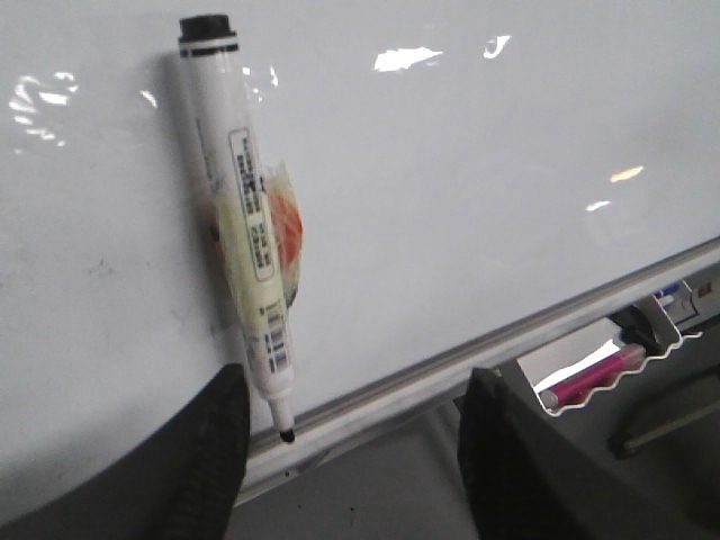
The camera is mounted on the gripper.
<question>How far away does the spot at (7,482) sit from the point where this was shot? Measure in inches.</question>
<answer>Roughly 6.8 in.</answer>
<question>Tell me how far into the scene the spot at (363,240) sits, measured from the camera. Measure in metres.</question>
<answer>Roughly 0.221 m.</answer>
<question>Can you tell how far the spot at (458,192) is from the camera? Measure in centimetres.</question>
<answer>Roughly 24.1 cm.</answer>
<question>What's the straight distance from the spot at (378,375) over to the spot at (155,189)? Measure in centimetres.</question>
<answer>Roughly 12.5 cm.</answer>
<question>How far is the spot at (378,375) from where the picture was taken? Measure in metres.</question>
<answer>Roughly 0.244 m.</answer>
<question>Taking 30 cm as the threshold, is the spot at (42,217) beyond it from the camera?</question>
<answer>No.</answer>
